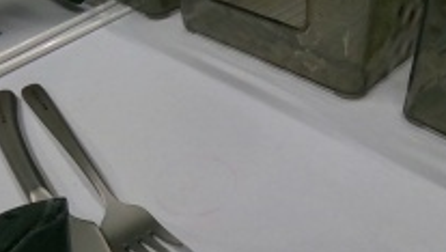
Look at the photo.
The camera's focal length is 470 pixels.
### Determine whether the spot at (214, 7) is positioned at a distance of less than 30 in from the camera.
Yes

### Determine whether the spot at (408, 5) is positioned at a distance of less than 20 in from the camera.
Yes

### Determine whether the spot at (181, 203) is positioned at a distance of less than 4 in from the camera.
No

